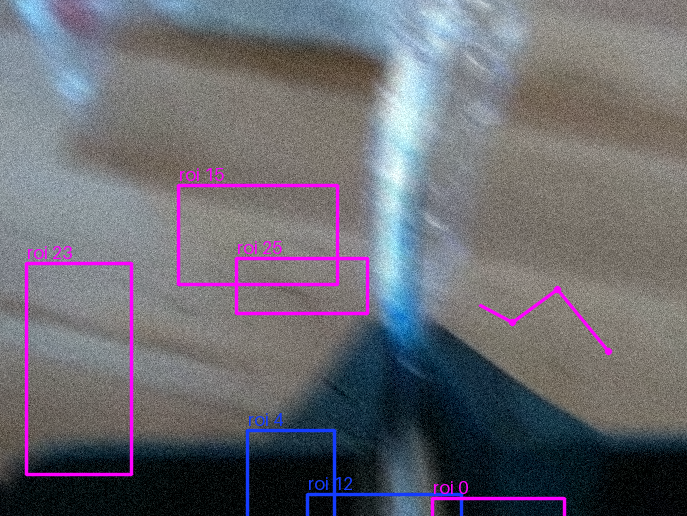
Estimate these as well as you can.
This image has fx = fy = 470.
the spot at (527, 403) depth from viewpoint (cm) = 7
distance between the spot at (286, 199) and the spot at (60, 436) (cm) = 9
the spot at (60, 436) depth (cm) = 13
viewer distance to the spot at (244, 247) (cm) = 14
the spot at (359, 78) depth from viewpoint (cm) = 15
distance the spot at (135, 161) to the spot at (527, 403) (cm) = 13
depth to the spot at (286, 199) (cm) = 14
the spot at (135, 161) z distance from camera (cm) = 15
